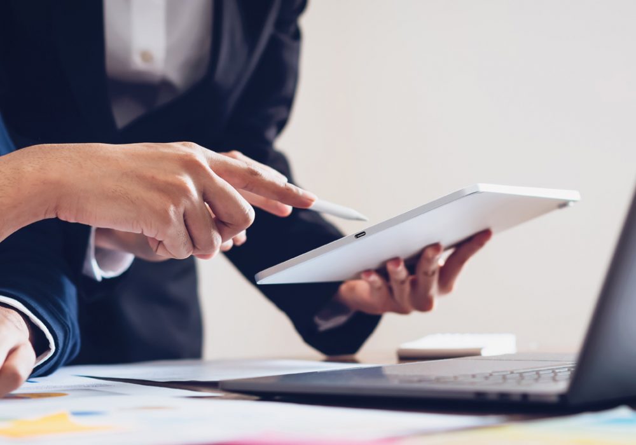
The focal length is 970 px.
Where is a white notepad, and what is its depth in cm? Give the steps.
Position in the image: (457, 345)
Opposite edges: (397, 350), (516, 341)
Size in pixels = √((516 − 397)² + (350 − 341)²) = 119 px
Real size ≈ 11.4 cm
Depth = focal length × real size ÷ size in pixels = 970 × 11.4 ÷ 119 = 92.9 cm
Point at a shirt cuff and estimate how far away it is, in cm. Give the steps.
Position in the image: (104, 261)
Opposite edges: (85, 256), (129, 267)
Size in pixels = √((129 − 85)² + (267 − 256)²) = 45 px
Real size ≈ 4.5 cm
Depth = focal length × real size ÷ size in pixels = 970 × 4.5 ÷ 45 = 97.0 cm
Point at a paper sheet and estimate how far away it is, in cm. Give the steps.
Position in the image: (205, 370)
Opposite edges: (65, 370), (368, 365)
Size in pixels = √((368 − 65)² + (370 − 365)²) = 303 px
Real size ≈ 25.6 cm
Depth = focal length × real size ÷ size in pixels = 970 × 25.6 ÷ 303 = 82.0 cm
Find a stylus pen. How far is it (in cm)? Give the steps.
Position in the image: (337, 210)
Opposite edges: (312, 204), (368, 219)
Size in pixels = √((368 − 312)² + (219 − 204)²) = 58 px
Real size ≈ 5.0 cm
Depth = focal length × real size ÷ size in pixels = 970 × 5.0 ÷ 58 = 83.6 cm
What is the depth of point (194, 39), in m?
1.091
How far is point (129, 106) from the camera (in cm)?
106.2
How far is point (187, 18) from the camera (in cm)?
108.7
